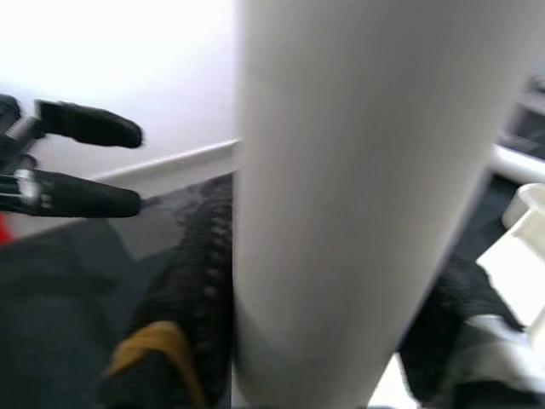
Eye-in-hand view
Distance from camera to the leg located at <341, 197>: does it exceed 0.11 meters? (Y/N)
N

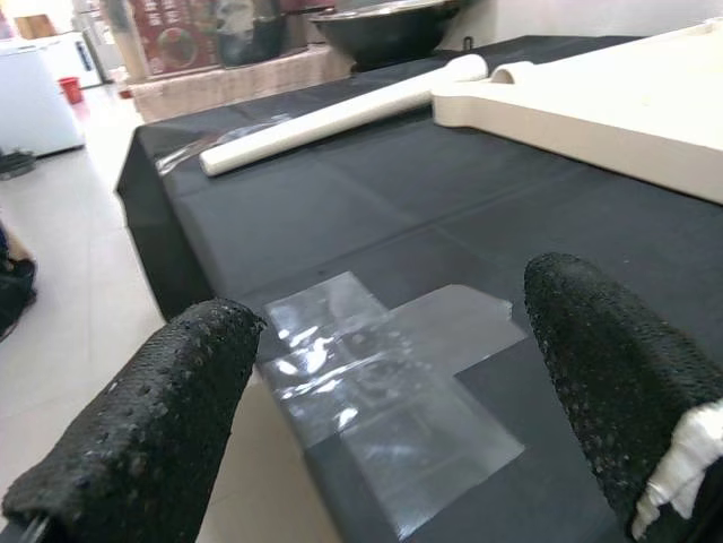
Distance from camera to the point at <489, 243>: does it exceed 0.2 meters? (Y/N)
Y

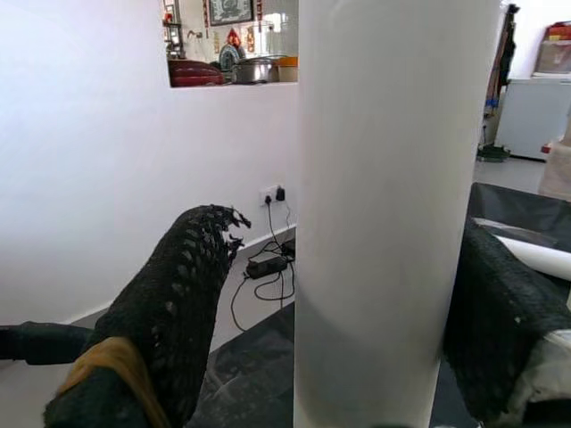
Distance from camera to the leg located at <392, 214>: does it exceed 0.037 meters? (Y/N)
Y

